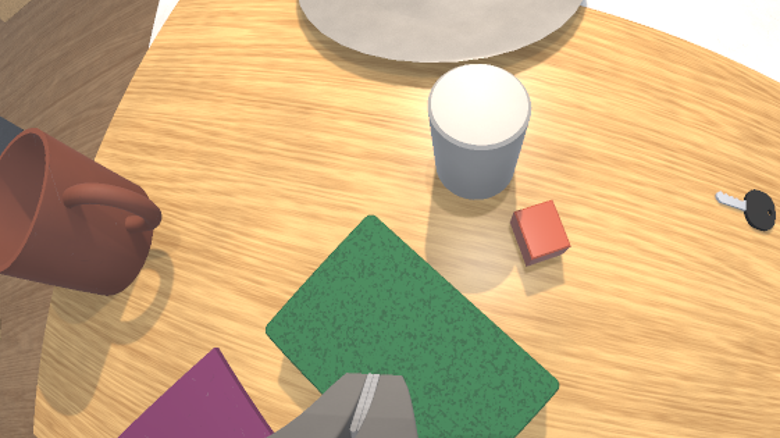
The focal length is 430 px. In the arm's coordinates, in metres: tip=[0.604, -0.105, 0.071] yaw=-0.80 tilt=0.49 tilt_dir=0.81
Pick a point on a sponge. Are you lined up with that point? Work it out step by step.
Sponge: pixel (419, 341)
Where the gripper would land: (394, 374)
Error right in the image ≈ 0.010 m
Error up in the image ≈ 0.014 m
Image right, in the arm's axes = (cos(yaw), sin(yaw)) = (cos(-0.80), sin(-0.80)) = (0.697, -0.717)
Image up, in the arm's axes = (-sin(yaw), cos(yaw)) = (0.717, 0.697)
Move = error right × image right + error up × image up = 0.010 × (0.697, -0.717) + 0.014 × (0.717, 0.697) = (0.017, 0.003) m
Target = tip + move = (0.604, -0.105) + (0.017, 0.003) = (0.621, -0.102) m
Length of the move = √(0.017² + 0.003²) = 0.017 m
Lined up (within 0.02 m)? 0.017 < 0.02, so yes
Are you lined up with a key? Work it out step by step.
Key: pixel (752, 207)
Where the gripper would land: (394, 374)
Error right in the image ≈ 0.202 m
Error up in the image ≈ 0.089 m
Image right, in the arm's axes = (cos(yaw), sin(yaw)) = (cos(-0.80), sin(-0.80)) = (0.697, -0.717)
Image up, in the arm's axes = (-sin(yaw), cos(yaw)) = (0.717, 0.697)
Move = error right × image right + error up × image up = 0.202 × (0.697, -0.717) + 0.089 × (0.717, 0.697) = (0.205, -0.083) m
Target = tip + move = (0.604, -0.105) + (0.205, -0.083) = (0.809, -0.188) m
Length of the move = √(0.205² + (-0.083)²) = 0.221 m
Lined up (within 0.02 m)? 0.221 ≥ 0.02, so no
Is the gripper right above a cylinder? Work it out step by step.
Cylinder: pixel (477, 128)
Where the gripper would land: (394, 374)
Error right in the image ≈ 0.033 m
Error up in the image ≈ 0.094 m
Image right, in the arm's axes = (cos(yaw), sin(yaw)) = (cos(-0.80), sin(-0.80)) = (0.697, -0.717)
Image up, in the arm's axes = (-sin(yaw), cos(yaw)) = (0.717, 0.697)
Move = error right × image right + error up × image up = 0.033 × (0.697, -0.717) + 0.094 × (0.717, 0.697) = (0.090, 0.042) m
Target = tip + move = (0.604, -0.105) + (0.090, 0.042) = (0.694, -0.063) m
Length of the move = √(0.090² + 0.042²) = 0.099 m
Lined up (within 0.02 m)? 0.099 ≥ 0.02, so no
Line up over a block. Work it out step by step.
Block: pixel (540, 232)
Where the gripper would land: (394, 374)
Error right in the image ≈ 0.063 m
Error up in the image ≈ 0.065 m
Image right, in the arm's axes = (cos(yaw), sin(yaw)) = (cos(-0.80), sin(-0.80)) = (0.697, -0.717)
Image up, in the arm's axes = (-sin(yaw), cos(yaw)) = (0.717, 0.697)
Move = error right × image right + error up × image up = 0.063 × (0.697, -0.717) + 0.065 × (0.717, 0.697) = (0.091, 0.000) m
Target = tip + move = (0.604, -0.105) + (0.091, 0.000) = (0.695, -0.105) m
Length of the move = √(0.091² + 0.000²) = 0.091 m
Lined up already (within 0.02 m)? 0.091 ≥ 0.02, so no
